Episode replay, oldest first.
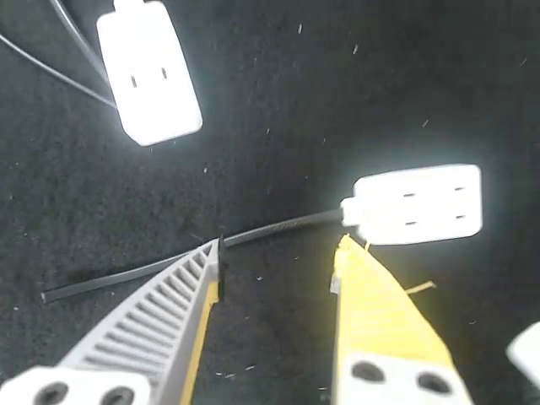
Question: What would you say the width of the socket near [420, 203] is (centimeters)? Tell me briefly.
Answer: Probably around 3.2 centimetres.

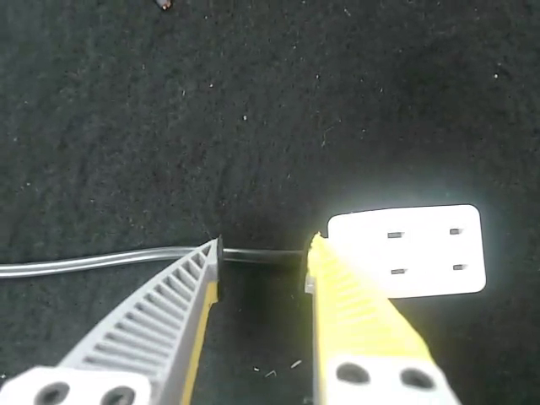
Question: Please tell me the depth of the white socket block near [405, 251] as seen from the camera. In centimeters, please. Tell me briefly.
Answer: 12.7 centimetres or so.

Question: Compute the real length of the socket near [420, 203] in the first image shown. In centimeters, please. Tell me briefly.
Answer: Around 5.9 centimetres long.

